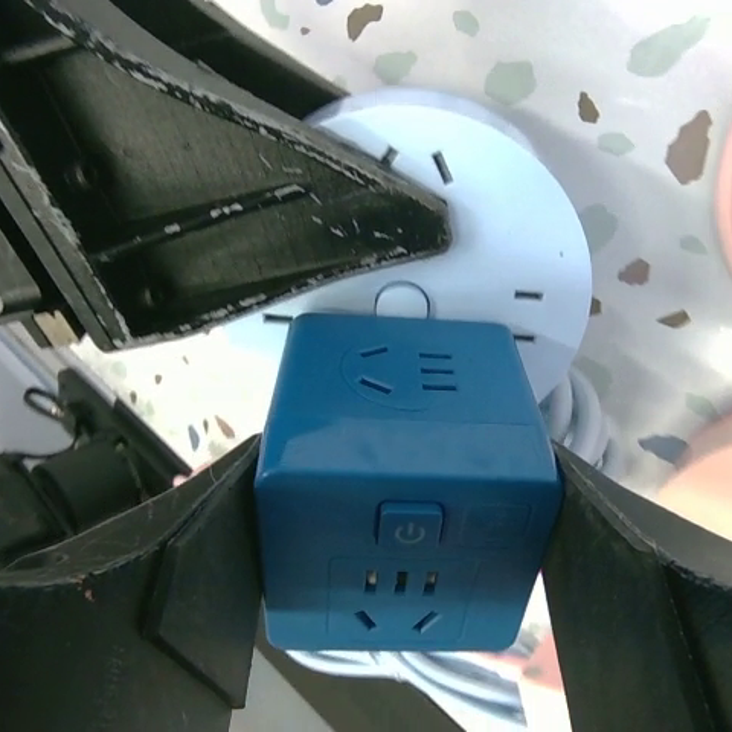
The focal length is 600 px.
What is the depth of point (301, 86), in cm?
15.5
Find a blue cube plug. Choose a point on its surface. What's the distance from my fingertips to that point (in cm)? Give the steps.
Where the fingertips would meet: at (406, 447), depth ≈ 14.9 cm
Blue cube plug: at (407, 488), depth ≈ 11.1 cm
Forward = object depth - fingertip depth = 11.1 - 14.9 = -3.8 cm
Right of the fingertips ≈ 0.1 cm
Down from the fingertips ≈ 0.3 cm
Straight-line distance = sqrt(forward^2 + right^2 + down^2) = sqrt((-3.8)^2 + 0.1^2 + 0.3^2) = 3.8 cm
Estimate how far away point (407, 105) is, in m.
0.130
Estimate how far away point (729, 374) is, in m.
0.199
